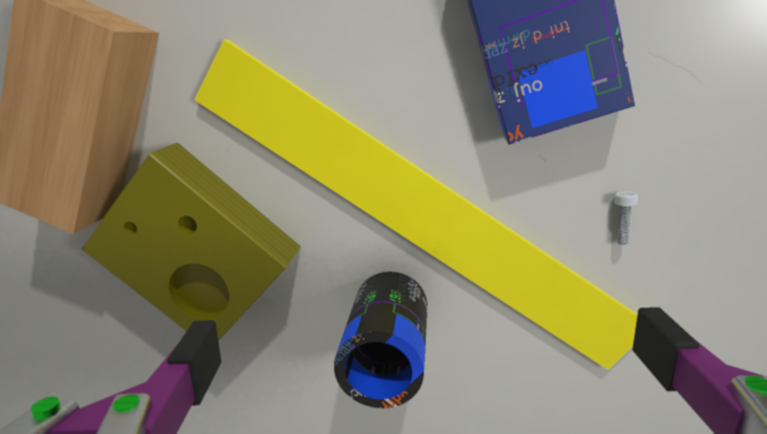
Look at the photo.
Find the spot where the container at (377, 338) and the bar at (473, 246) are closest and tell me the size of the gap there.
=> 1.5 centimetres
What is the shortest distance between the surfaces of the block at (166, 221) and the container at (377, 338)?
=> 3.1 centimetres
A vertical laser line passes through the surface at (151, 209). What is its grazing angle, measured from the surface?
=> 90 degrees
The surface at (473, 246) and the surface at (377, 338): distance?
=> 5.7 centimetres
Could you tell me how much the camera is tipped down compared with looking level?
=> 70 degrees
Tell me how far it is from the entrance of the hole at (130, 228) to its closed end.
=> 0.4 centimetres
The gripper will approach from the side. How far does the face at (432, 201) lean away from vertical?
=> 90 degrees
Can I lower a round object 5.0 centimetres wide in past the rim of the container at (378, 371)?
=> no
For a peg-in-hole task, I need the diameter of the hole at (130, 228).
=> 0.6 centimetres
